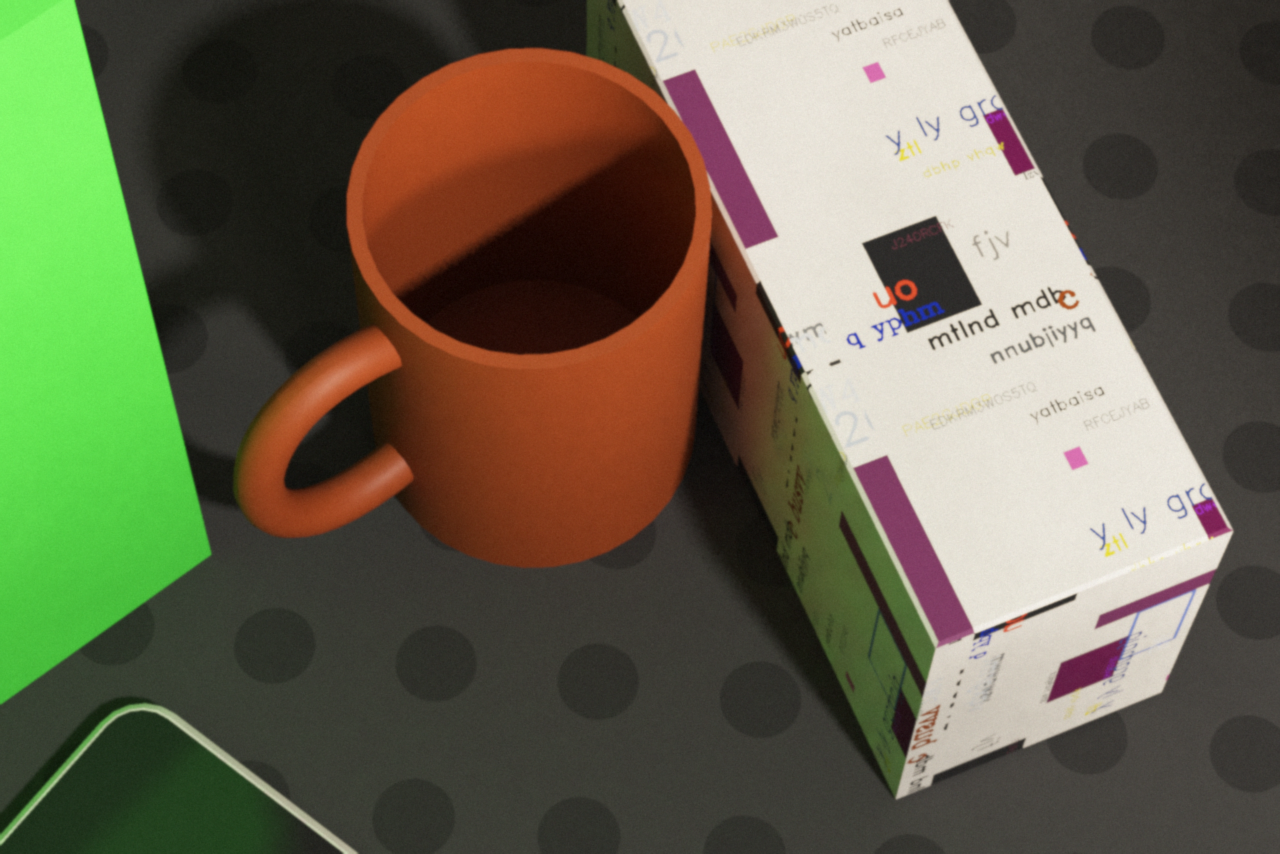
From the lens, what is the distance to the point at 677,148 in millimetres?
655

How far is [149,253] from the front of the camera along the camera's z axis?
0.75m

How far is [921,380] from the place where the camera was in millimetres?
642

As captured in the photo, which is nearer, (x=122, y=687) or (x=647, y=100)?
(x=647, y=100)

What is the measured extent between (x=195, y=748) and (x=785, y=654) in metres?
0.12

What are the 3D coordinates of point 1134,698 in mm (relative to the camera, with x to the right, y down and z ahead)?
(102, 56, 704)

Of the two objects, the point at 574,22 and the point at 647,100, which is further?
the point at 574,22

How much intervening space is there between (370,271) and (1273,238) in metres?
0.22

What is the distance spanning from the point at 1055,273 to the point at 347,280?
17.2cm

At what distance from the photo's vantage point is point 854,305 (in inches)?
25.52

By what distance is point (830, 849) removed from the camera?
69.3cm

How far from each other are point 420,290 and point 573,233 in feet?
0.11

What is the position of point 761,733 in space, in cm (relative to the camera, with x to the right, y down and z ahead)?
(2.5, 6.3, 70.3)

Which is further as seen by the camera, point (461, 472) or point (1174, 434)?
point (461, 472)

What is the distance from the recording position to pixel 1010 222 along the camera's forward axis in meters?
0.66

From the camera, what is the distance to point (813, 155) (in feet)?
2.17

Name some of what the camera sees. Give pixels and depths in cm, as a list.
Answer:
- mug (517, 262): 73.4 cm

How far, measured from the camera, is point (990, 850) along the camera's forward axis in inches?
27.30
